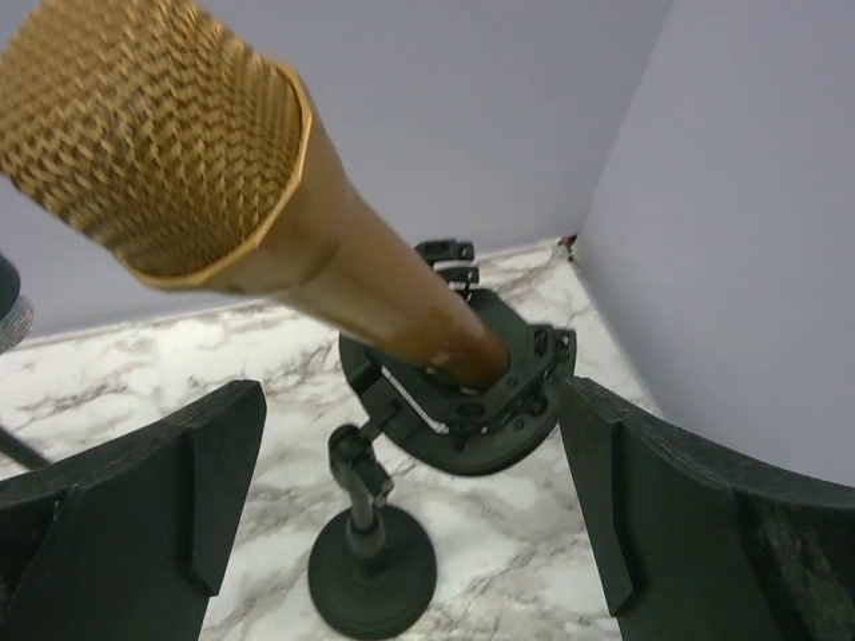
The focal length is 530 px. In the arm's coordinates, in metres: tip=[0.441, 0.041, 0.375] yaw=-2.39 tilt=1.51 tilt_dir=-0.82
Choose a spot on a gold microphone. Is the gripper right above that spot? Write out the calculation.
Gold microphone: at (177, 146)
Going straight down, the gripper lands at: (407, 597)
Offset right in the image ≈ -0.033 m
Offset up in the image ≈ -0.009 m, ignoring height (the point only appears above the landing spot because of the viewpoint)
Image right, in the arm's axes = (cos(yaw), sin(yaw)) = (cos(-2.39), sin(-2.39)) = (-0.731, -0.683)
Image up, in the arm's axes = (-sin(yaw), cos(yaw)) = (0.683, -0.731)
Move = offset right × image right + offset up × image up = -0.033 × (-0.731, -0.683) + (-0.009) × (0.683, -0.731) = (0.018, 0.029) m
Target = tip + move = (0.441, 0.041) + (0.018, 0.029) = (0.459, 0.070) m
Length of the move = √(0.018² + 0.029²) = 0.034 m
Lined up (within 0.02 m)? 0.034 ≥ 0.02, so no
